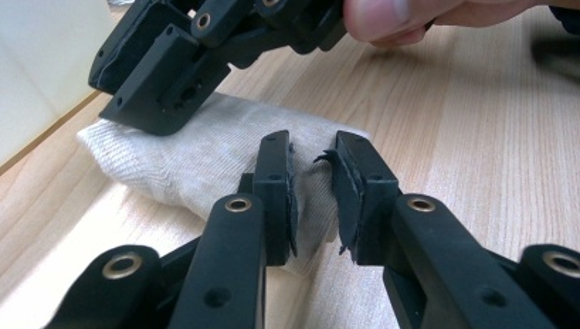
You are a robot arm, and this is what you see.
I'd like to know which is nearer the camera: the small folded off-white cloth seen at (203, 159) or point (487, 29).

small folded off-white cloth seen at (203, 159)

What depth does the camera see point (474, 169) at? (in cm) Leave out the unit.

14.3

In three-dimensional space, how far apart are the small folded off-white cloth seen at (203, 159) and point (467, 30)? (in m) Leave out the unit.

0.207

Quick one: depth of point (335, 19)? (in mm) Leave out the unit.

88

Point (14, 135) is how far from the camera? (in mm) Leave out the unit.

121

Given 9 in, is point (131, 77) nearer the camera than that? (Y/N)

Y

